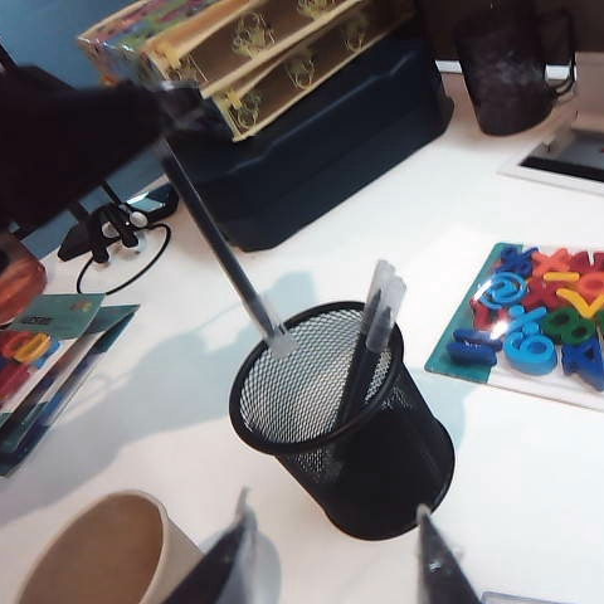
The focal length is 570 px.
Operator: In a straight line, how far is the pen container at (x=344, y=433) from the fingertips (metres)? No need to be exact.
Robot: 0.15
